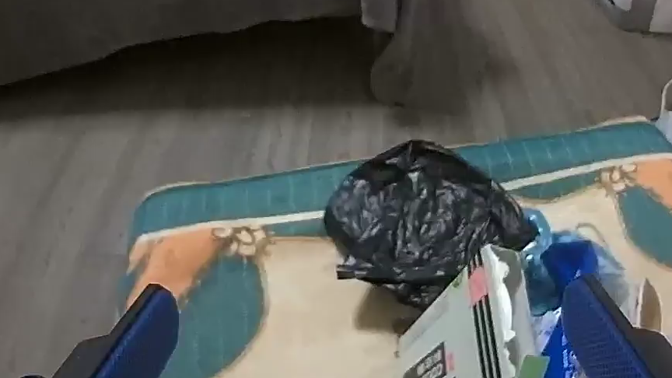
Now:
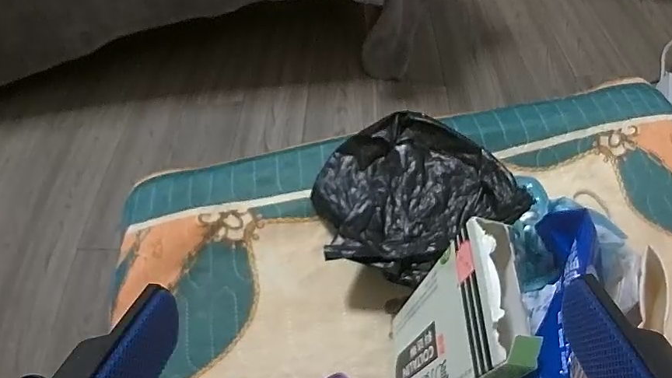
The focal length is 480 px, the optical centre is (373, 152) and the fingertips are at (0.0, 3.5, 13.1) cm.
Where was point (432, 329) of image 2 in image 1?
[442, 348]
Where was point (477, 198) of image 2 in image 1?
[485, 227]
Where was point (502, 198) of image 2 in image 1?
[510, 228]
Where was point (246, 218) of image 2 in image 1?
[259, 235]
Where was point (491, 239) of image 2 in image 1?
[504, 265]
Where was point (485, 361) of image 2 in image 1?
out of view
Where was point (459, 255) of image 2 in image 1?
[472, 279]
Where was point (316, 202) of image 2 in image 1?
[329, 223]
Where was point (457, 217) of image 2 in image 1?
[465, 244]
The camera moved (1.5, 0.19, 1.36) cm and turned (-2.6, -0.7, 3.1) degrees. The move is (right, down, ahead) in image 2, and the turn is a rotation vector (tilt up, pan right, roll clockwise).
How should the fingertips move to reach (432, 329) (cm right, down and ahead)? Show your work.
Same point in image 1: (442, 348)
Lens distortion: too large to triangulate
Depth by eye ≈ 22.9 cm
Right of the camera ≈ 3.0 cm
Down from the camera ≈ 8.9 cm
Offset = (right, down, depth) - fingertips = (3.0, 8.9, 22.9) - (0.0, 3.5, 13.1) = (3.0, 5.4, 9.8) cm
If I closed now, would that point be between the fingertips? no
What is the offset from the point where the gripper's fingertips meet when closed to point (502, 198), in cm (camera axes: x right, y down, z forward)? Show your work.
Same point in image 1: (510, 228)
Lens distortion: too large to triangulate
Depth by eye ≈ 29.7 cm
Right of the camera ≈ 8.3 cm
Down from the camera ≈ 2.9 cm
Offset = (right, down, depth) - fingertips = (8.3, 2.9, 29.7) - (0.0, 3.5, 13.1) = (8.3, -0.6, 16.6) cm
If I closed now, would that point be between the fingertips? no
